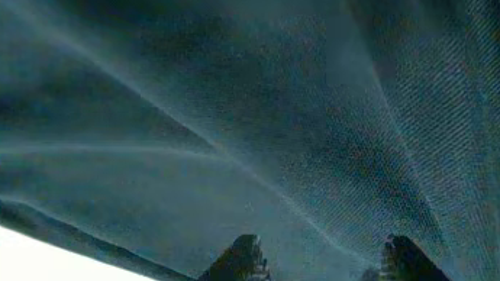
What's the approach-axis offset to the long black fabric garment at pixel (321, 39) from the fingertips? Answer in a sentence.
In the pointing direction, the distance still to close between the jaws and the long black fabric garment is 0.052 metres.
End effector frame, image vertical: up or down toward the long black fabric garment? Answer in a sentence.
To aim directly at the long black fabric garment, the end effector must shift, in its own camera frame, up.
